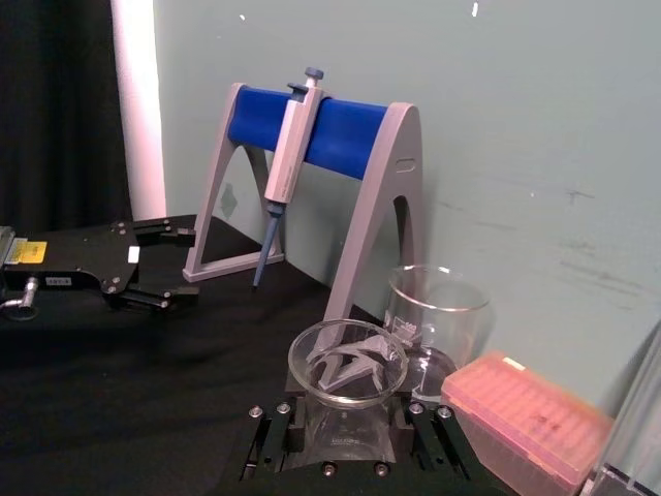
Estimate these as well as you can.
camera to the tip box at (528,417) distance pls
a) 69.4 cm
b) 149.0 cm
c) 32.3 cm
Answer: c)
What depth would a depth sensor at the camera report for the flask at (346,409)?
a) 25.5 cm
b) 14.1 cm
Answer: b)
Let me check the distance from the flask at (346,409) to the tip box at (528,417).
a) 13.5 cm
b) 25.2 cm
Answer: b)
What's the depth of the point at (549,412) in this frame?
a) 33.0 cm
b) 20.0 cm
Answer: a)
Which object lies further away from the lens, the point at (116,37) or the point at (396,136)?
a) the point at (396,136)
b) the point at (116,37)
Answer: b)
